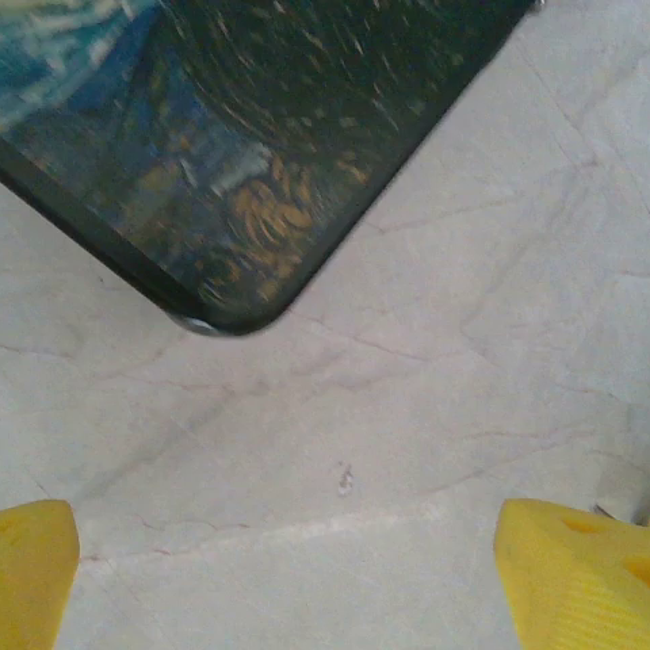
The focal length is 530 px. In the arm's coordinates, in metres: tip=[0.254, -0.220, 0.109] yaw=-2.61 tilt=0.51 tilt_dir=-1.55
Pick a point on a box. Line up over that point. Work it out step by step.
Box: at (264, 150)
Spot straight below the gripper: (212, 427)
Error right in the picture ≈ -0.003 m
Error up in the picture ≈ 0.067 m
Picture right, in the arm's axes = (cos(yaw), sin(yaw)) = (cos(-2.61), sin(-2.61)) = (-0.862, -0.507)
Picture up, in the arm's axes = (-sin(yaw), cos(yaw)) = (0.507, -0.862)
Move = error right × picture right + error up × picture up = -0.003 × (-0.862, -0.507) + 0.067 × (0.507, -0.862) = (0.037, -0.056) m
Goal = tip + move = (0.254, -0.220) + (0.037, -0.056) = (0.291, -0.276) m
Length of the move = √(0.037² + (-0.056)²) = 0.067 m
Already lined up (within 0.02 m)? 0.067 ≥ 0.02, so no
